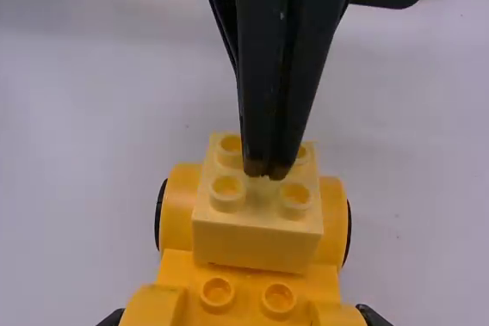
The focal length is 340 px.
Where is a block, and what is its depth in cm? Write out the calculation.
Position in the image: (255, 224)
Opposite edges: (196, 196), (321, 210)
Size in pixels = sqrt((321 - 196)**2 + (210 - 196)**2) = 126 px
Real size ~ 3.1 cm
Distance = focal length * real size / size in pixels = 340 * 3.1 / 126 = 8.4 cm
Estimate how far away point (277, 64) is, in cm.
6.4
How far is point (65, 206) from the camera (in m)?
0.136
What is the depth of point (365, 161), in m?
0.165
